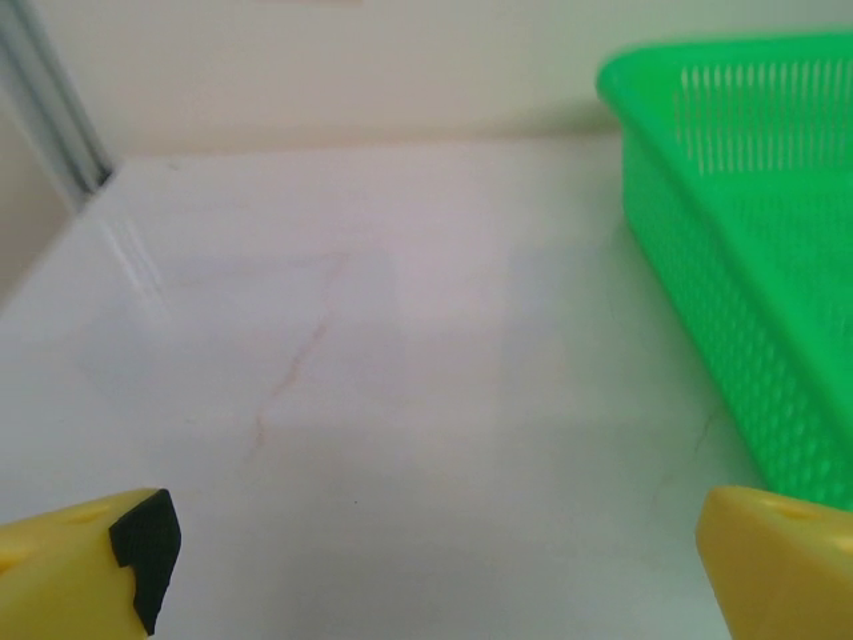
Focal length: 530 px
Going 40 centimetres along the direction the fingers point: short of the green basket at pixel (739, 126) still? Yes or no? no
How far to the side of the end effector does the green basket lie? 21.6 centimetres right
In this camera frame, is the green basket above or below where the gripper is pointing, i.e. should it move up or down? up
